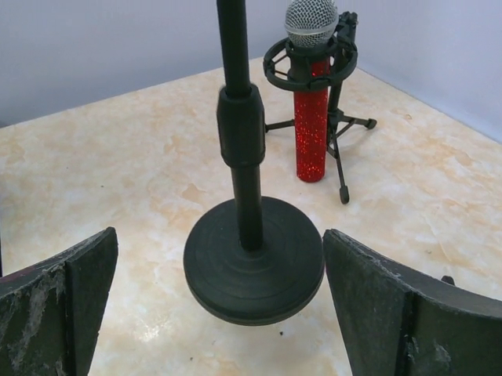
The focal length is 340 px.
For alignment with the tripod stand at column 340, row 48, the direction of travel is right.
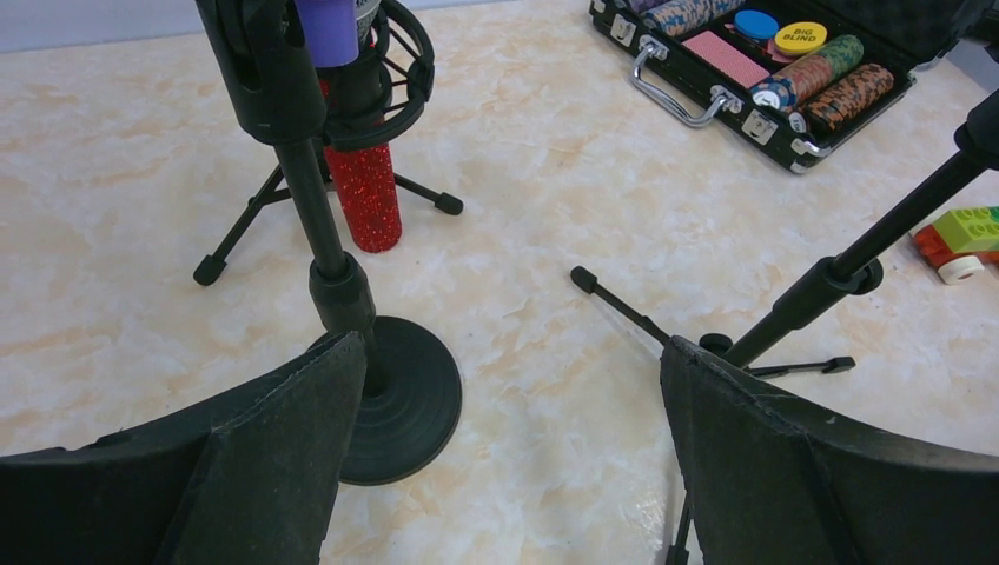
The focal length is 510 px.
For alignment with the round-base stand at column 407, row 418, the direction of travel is left.
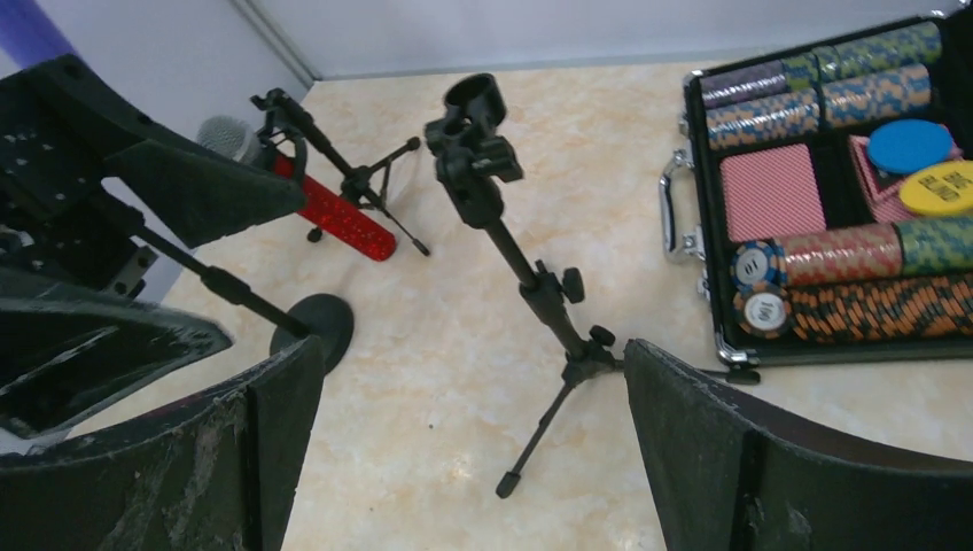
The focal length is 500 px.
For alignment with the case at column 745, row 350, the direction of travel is right.
